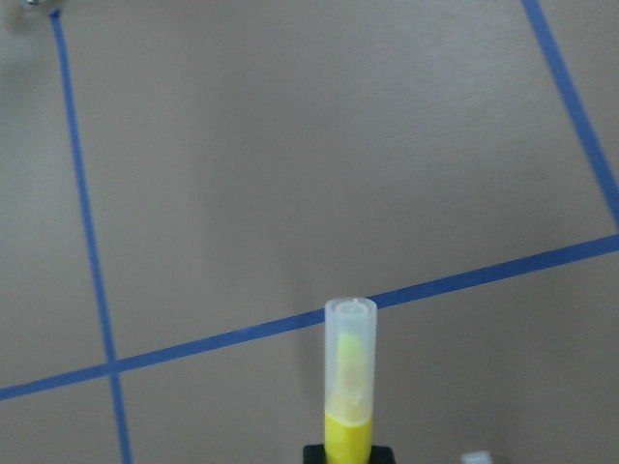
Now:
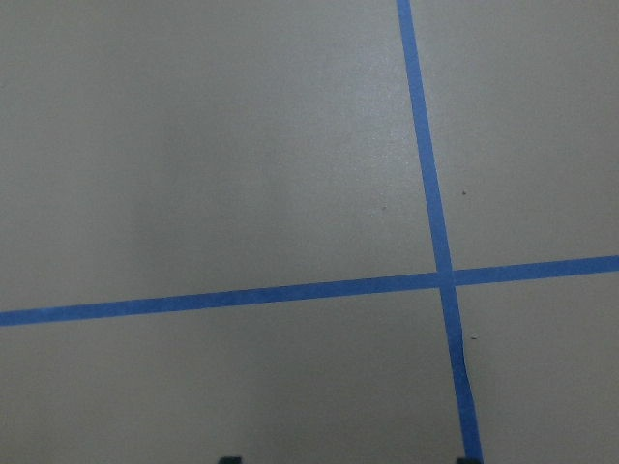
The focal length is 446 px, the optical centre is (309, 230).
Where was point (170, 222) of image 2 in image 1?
[303, 239]
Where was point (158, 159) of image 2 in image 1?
[277, 181]
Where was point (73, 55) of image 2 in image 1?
[176, 97]
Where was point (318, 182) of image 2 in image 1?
[440, 171]
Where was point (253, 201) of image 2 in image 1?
[378, 203]
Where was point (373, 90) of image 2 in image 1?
[480, 59]
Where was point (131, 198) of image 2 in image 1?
[262, 223]
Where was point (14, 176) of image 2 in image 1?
[157, 221]
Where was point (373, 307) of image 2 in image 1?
[525, 290]
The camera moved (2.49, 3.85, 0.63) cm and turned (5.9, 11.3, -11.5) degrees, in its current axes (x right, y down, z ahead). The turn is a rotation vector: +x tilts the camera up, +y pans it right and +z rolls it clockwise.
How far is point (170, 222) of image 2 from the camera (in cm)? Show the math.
Match in image 1: (303, 239)
Lens distortion: small
Without the rotation = (303, 239) rotated by (-5.9, -11.3, 11.5) degrees = (207, 275)
Parallax in y = 275 − 222 = 53 px
Pixels from centre = 275 − 230 = 45 px
Depth = (focal length × move down − pixels from centre × move ahead) / parallax = (446 × 3.85 − 45 × 0.63) / 53 = (1717.1 − 28.35) / 53 = 1688.75 / 53 = 31.9 cm
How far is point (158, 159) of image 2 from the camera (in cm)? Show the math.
Match in image 1: (277, 181)
Lens distortion: small
Without the rotation = (277, 181) rotated by (-5.9, -11.3, 11.5) degrees = (193, 212)
Parallax in y = 212 − 159 = 53 px
Pixels from centre = 212 − 230 = -18 px
Depth = (focal length × move down − pixels from centre × move ahead) / parallax = (446 × 3.85 − (-18) × 0.63) / 53 = (1717.1 − (-11.34)) / 53 = 1728.44 / 53 = 32.6 cm
